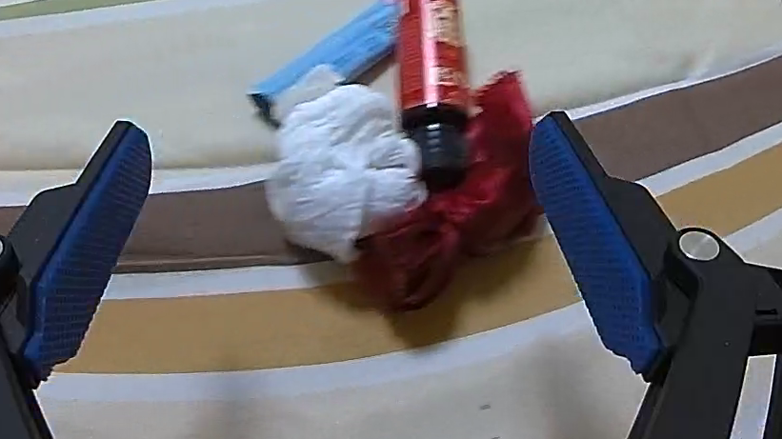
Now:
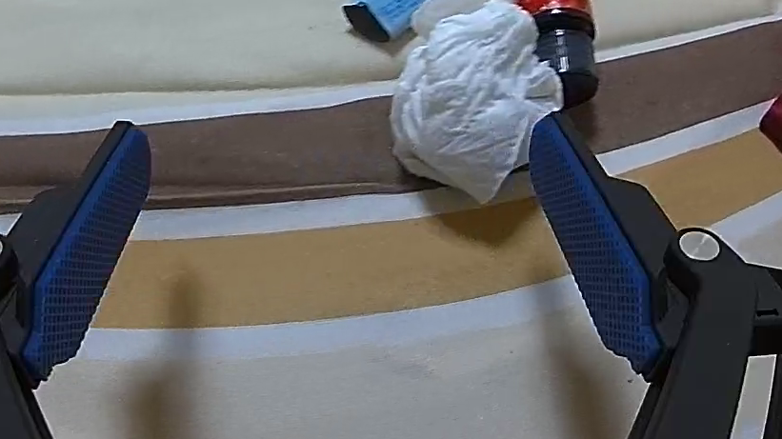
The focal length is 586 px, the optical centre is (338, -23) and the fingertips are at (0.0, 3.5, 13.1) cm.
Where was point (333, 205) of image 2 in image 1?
[234, 274]
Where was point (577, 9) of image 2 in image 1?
[444, 102]
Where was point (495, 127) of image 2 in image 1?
[334, 193]
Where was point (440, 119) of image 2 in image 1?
[291, 192]
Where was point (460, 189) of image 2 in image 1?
[332, 256]
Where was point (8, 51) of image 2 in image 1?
out of view
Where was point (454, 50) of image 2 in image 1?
[294, 133]
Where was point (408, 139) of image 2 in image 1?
[276, 212]
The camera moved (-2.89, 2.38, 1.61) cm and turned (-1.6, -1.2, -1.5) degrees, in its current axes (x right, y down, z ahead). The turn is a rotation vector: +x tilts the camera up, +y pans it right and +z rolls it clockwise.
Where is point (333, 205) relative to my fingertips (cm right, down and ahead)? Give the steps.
In image 1: (234, 274)
Lens distortion: too large to triangulate
Depth ≈ 13.8 cm
Right of the camera ≈ -0.1 cm
Down from the camera ≈ 5.7 cm
Offset = (right, down, depth) - fingertips = (-0.1, 5.7, 13.8) - (0.0, 3.5, 13.1) = (-0.1, 2.2, 0.7) cm
Between the fingers? no
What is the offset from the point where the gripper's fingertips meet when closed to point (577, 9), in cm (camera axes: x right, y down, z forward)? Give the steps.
In image 1: (444, 102)
Lens distortion: too large to triangulate
Depth ≈ 15.7 cm
Right of the camera ≈ 6.8 cm
Down from the camera ≈ 0.9 cm
Offset = (right, down, depth) - fingertips = (6.8, 0.9, 15.7) - (0.0, 3.5, 13.1) = (6.8, -2.6, 2.6) cm
Between the fingers? no
